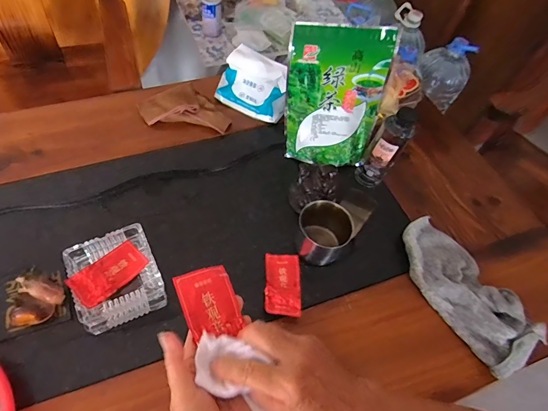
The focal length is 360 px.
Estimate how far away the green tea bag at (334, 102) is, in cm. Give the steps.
Edges: (341, 25), (341, 166)
Real size ≈ 26.0 cm
Size in the image = 166 − 25 = 141 px
Depth = focal length × real size ÷ size in the image = 360 × 26.0 ÷ 141 = 66.4 cm
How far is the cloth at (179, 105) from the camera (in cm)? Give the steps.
Edges: (138, 109), (231, 119)
Real size ≈ 20.4 cm
Size in the image = √((231 − 138)² + (119 − 109)²) = 94 px
Depth = focal length × real size ÷ size in the image = 360 × 20.4 ÷ 94 = 78.1 cm
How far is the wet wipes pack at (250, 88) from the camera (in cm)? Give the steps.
Edges: (222, 72), (285, 104)
Real size ≈ 15.4 cm
Size in the image = √((285 − 222)² + (104 − 72)²) = 71 px
Depth = focal length × real size ÷ size in the image = 360 × 15.4 ÷ 71 = 78.1 cm
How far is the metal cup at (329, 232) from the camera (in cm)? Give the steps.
Edges: (325, 200), (325, 265)
Real size ≈ 11.2 cm
Size in the image = 265 − 200 = 65 px
Depth = focal length × real size ÷ size in the image = 360 × 11.2 ÷ 65 = 62.0 cm
